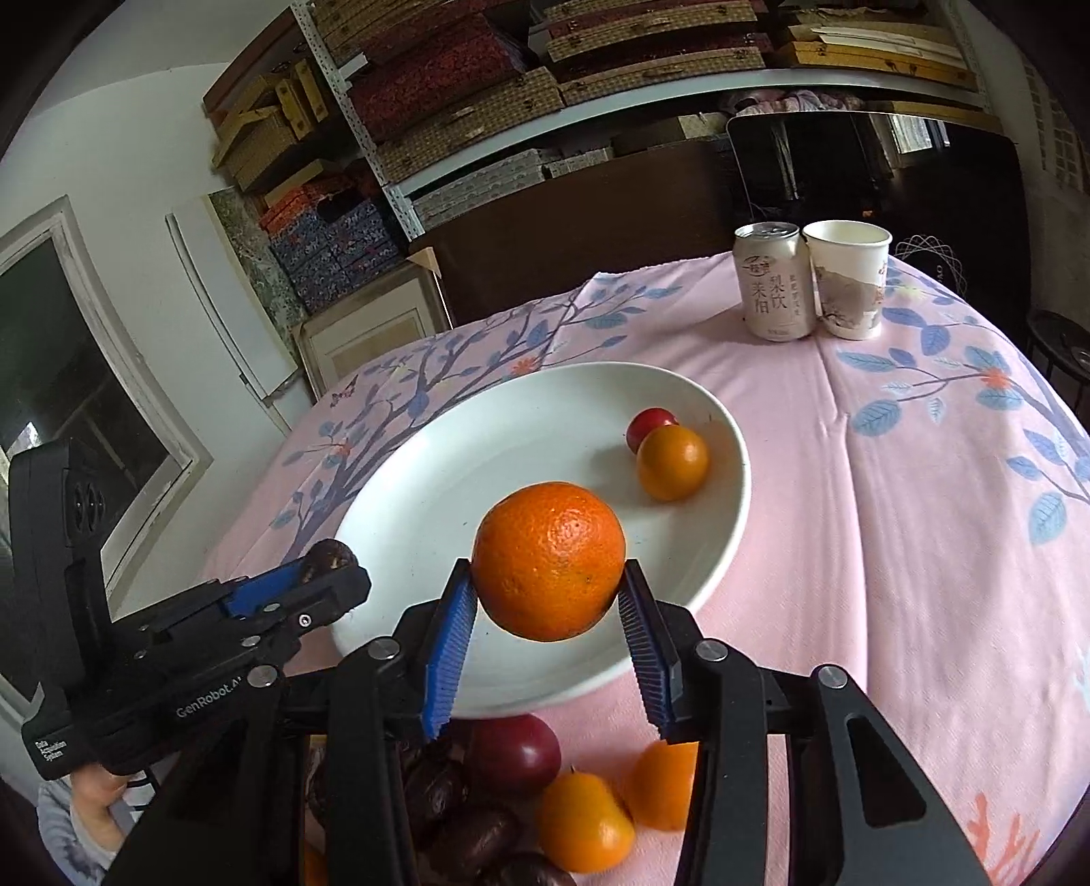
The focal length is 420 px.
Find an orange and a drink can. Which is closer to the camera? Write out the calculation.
Orange: pixel (546, 564), depth ≈ 10.1 cm
Drink can: pixel (770, 250), depth ≈ 24.8 cm
Comparison: 10.1 < 24.8
Answer: orange
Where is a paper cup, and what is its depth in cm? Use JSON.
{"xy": [849, 253], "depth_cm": 20.9}
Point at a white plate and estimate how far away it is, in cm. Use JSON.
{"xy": [543, 426], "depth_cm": 30.8}
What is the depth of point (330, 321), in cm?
122.4
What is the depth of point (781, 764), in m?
0.11
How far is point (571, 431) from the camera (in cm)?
29.4
